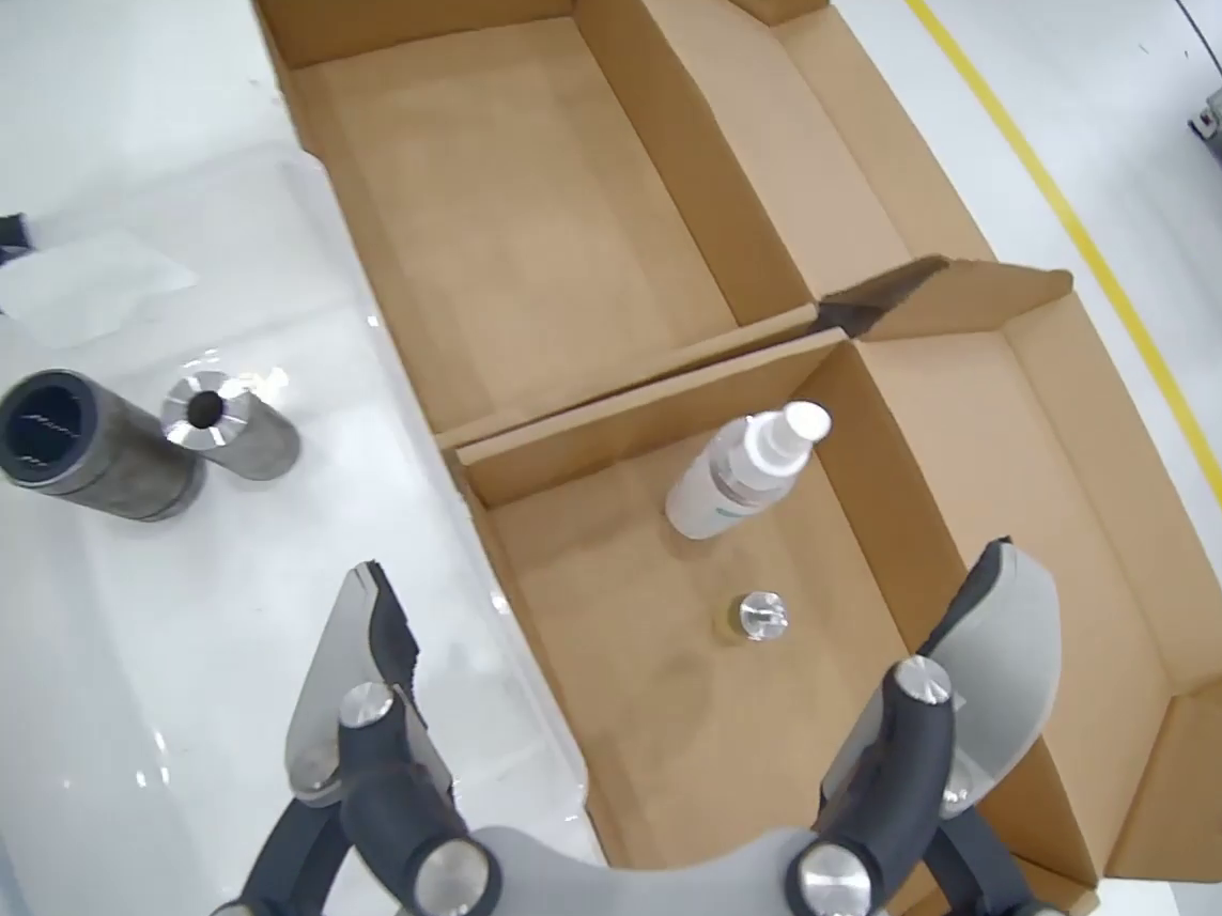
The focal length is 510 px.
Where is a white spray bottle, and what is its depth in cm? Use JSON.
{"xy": [738, 474], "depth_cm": 20.4}
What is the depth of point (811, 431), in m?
0.171
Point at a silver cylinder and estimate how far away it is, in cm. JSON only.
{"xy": [230, 425], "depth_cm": 22.0}
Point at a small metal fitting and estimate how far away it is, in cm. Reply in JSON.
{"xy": [759, 618], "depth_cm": 25.2}
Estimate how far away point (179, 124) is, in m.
0.290
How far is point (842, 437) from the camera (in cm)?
30.0
